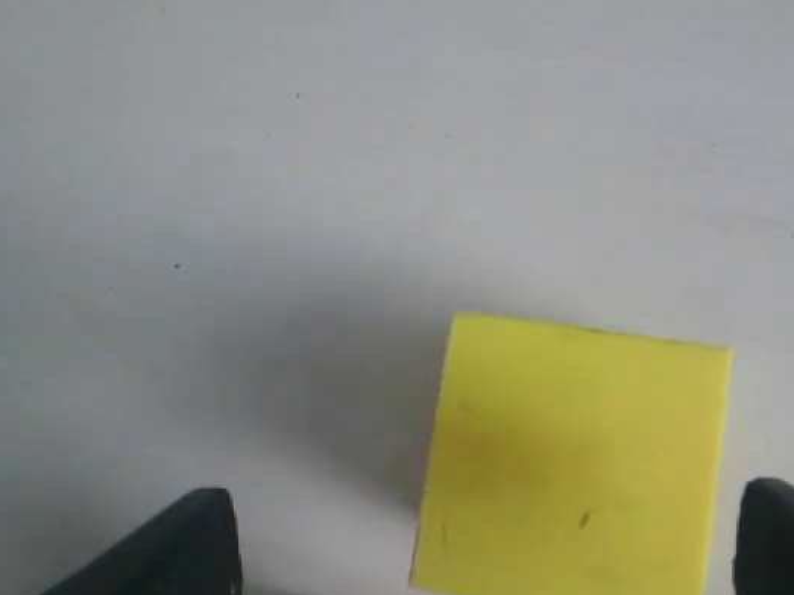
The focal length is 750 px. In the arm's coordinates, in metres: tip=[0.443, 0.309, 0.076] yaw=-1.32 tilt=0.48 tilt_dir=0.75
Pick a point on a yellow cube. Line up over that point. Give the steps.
Yellow cube: pixel (567, 510)
Where the gripper would land: (526, 502)
Offset right in the picture: about 0.009 m
Offset up in the picture: about -0.001 m
Picture right, in the arm's axes = (cos(yaw), sin(yaw)) = (cos(-1.32), sin(-1.32)) = (0.248, -0.969)
Picture up, in the arm's axes = (-sin(yaw), cos(yaw)) = (0.969, 0.248)
Move = offset right * picture right + offset up * picture up = 0.009 * (0.248, -0.969) + (-0.001) * (0.969, 0.248) = (0.001, -0.009) m
Target = tip + move = (0.443, 0.309) + (0.001, -0.009) = (0.444, 0.300) m
Length of the move = sqrt(0.001^2 + (-0.009)^2) = 0.009 m
Already lined up (within 0.02 m)? 0.009 < 0.02, so yes
